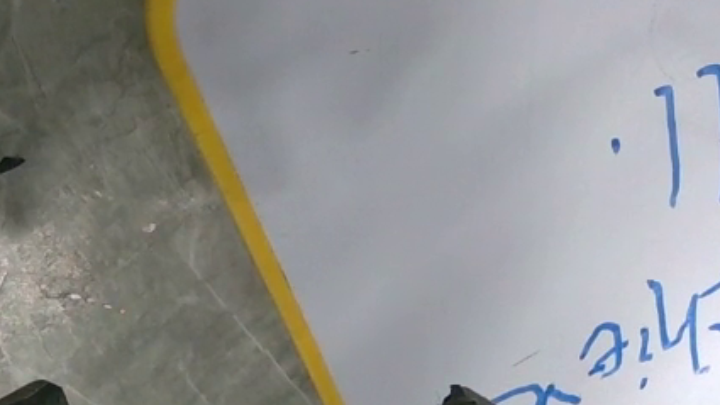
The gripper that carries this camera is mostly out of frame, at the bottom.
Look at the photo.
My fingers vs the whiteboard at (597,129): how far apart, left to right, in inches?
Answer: Something like 4.0 in to the right.
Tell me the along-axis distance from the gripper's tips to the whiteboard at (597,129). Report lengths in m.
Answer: Approximately 0.102 m.
